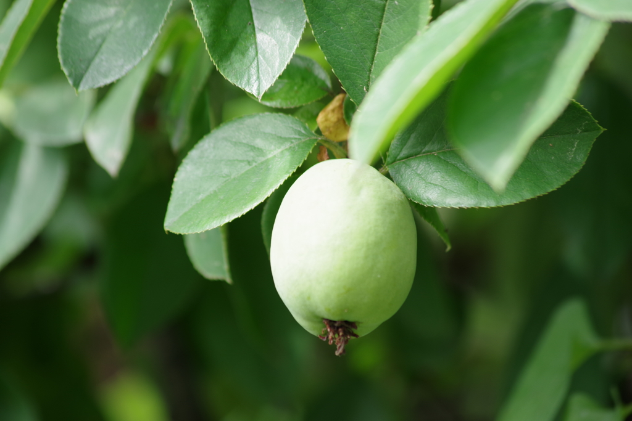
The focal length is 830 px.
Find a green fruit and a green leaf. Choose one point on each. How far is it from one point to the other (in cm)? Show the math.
Green fruit: at (343, 247), depth ≈ 23.7 cm
Green leaf: at (462, 183), depth ≈ 25.2 cm
Difference across the image ≈ 4.1 cm
Depth difference = 25.2 - 23.7 = 1.5 cm
Straight-line distance = sqrt(difference across the image^2 + depth difference^2) = sqrt(4.1^2 + 1.5^2) = 4.4 cm
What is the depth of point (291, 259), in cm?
24.4
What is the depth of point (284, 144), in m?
0.265
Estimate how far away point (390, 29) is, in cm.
26.6
